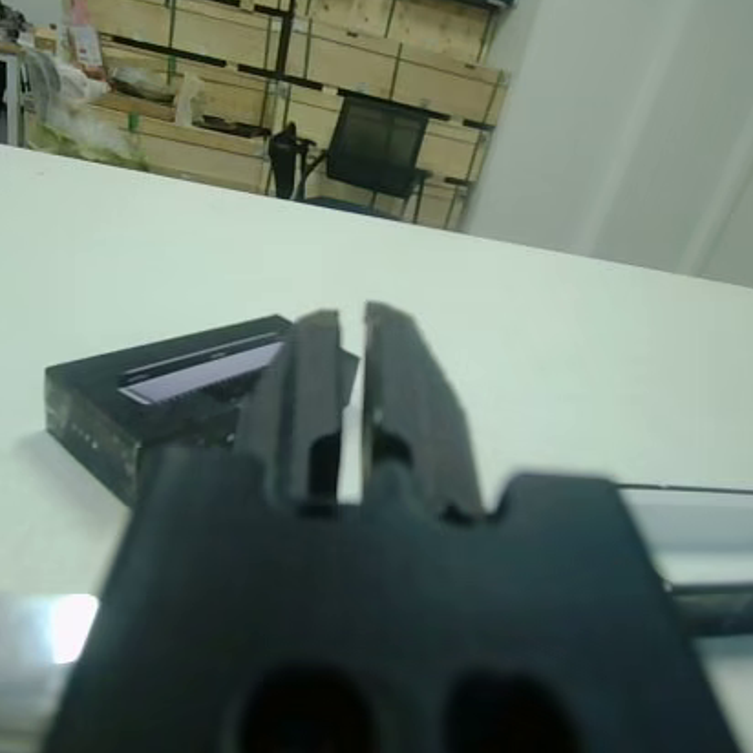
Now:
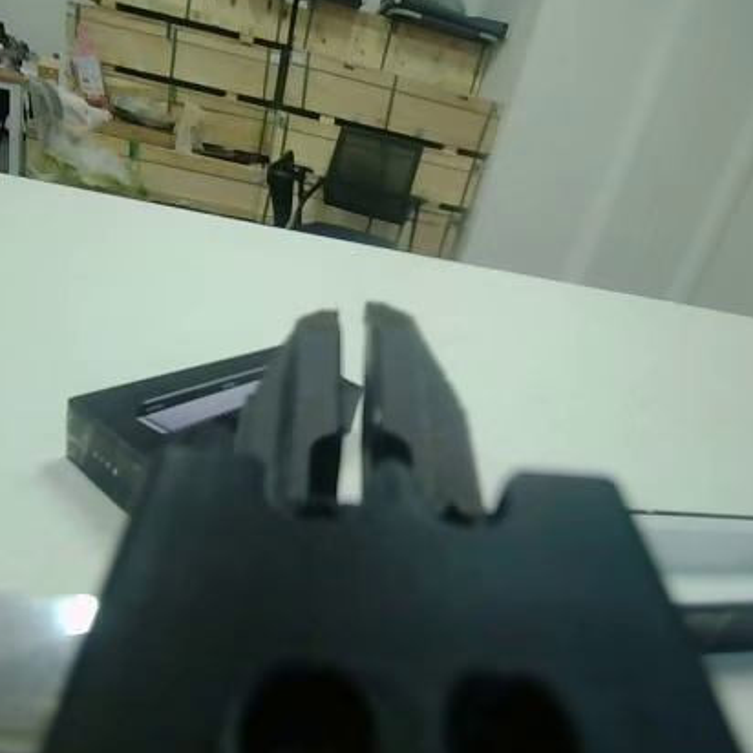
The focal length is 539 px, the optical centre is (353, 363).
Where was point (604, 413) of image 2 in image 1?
[613, 386]
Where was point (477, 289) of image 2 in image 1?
[483, 260]
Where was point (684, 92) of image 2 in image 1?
[697, 59]
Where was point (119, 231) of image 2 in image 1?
[111, 199]
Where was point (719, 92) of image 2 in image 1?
[733, 60]
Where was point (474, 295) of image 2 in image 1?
[479, 265]
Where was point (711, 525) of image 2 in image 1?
[728, 501]
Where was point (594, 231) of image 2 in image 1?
[603, 204]
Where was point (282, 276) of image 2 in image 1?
[280, 246]
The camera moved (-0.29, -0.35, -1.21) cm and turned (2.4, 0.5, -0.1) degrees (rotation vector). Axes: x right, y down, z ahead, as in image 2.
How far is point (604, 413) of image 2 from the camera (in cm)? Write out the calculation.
Match in image 1: (613, 386)
Lens distortion: small
With the camera's turn undone = (613, 386) rotated by (-2.4, -0.5, 0.1) degrees = (608, 409)
Shift in x = 608 - 604 = 4 px, too small to triangulate
Estimated depth ~ 32.9 cm
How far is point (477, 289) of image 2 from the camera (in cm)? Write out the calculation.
Match in image 1: (483, 260)
Lens distortion: small
With the camera's turn undone = (483, 260) rotated by (-2.4, -0.5, 0.1) degrees = (477, 284)
Shift in y = 284 - 289 = -5 px, too small to triangulate
Estimated depth ~ 52.5 cm
